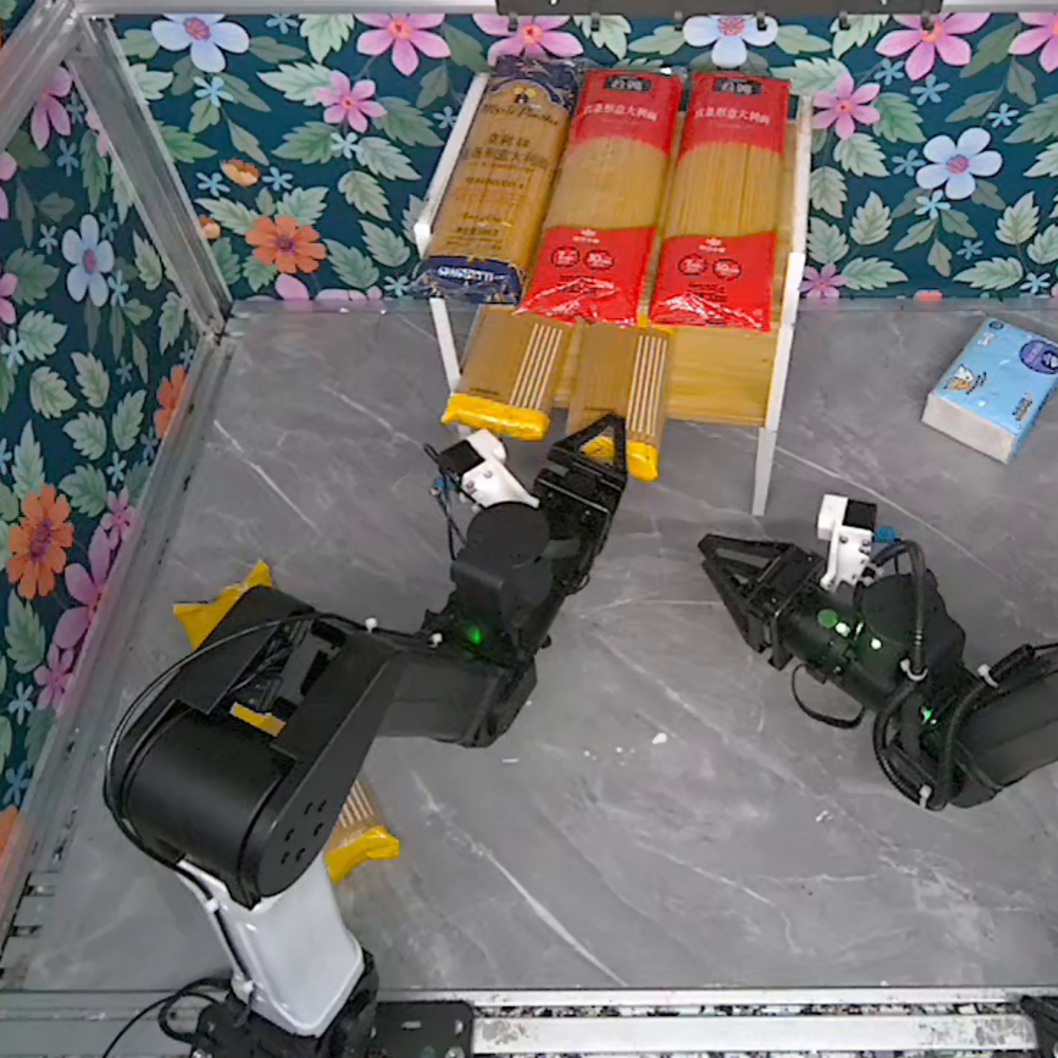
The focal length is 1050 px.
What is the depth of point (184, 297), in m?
1.23
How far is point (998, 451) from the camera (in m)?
1.07
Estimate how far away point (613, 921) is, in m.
0.82
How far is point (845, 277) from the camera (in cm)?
124.2
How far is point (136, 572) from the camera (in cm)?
107.1
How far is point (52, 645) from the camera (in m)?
0.98
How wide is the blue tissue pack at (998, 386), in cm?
10.3
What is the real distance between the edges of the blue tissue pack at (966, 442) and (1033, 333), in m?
0.15
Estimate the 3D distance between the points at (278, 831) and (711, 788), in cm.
47.7
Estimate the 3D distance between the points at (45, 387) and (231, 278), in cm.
31.7
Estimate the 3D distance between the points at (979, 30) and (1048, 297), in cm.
38.6
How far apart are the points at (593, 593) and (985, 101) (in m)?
0.62
